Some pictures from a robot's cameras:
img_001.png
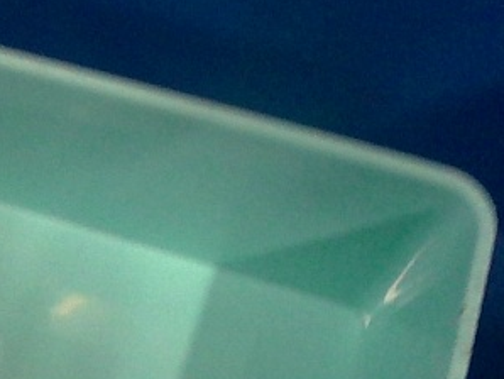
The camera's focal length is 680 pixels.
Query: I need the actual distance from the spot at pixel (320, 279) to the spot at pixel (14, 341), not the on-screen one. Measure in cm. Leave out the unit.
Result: 12.0
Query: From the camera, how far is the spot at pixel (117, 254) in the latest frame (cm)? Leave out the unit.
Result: 26.9
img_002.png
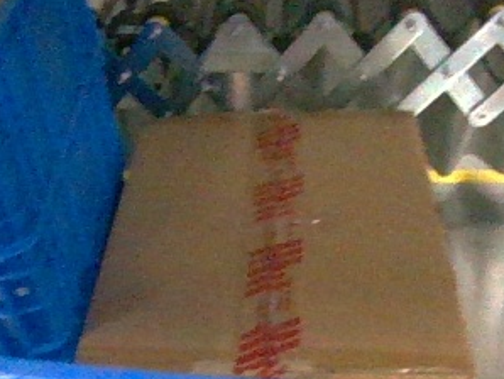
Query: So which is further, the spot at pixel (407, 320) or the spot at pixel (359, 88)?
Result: spot at pixel (359, 88)
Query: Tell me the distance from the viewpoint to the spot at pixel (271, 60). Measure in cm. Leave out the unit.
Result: 99.7
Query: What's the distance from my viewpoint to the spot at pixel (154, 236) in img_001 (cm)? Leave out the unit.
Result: 25.8
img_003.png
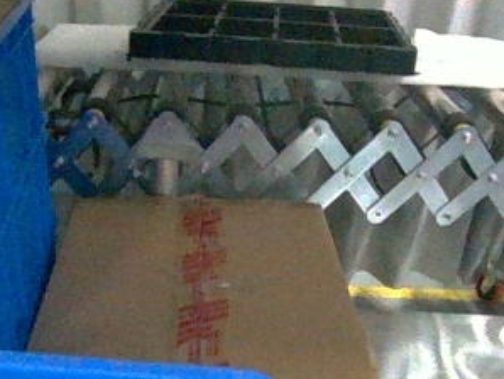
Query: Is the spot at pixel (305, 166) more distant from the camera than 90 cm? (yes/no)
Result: yes
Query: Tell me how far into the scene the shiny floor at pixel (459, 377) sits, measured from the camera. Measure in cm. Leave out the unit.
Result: 100.7
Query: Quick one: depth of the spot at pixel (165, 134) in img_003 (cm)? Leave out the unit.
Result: 106.4
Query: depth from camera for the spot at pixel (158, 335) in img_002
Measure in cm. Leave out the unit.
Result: 67.1
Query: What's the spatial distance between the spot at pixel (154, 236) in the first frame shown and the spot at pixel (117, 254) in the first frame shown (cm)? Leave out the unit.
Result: 2.1
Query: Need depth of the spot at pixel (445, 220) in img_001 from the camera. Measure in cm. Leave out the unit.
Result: 18.4
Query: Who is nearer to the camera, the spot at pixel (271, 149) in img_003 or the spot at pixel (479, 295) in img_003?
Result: spot at pixel (271, 149) in img_003
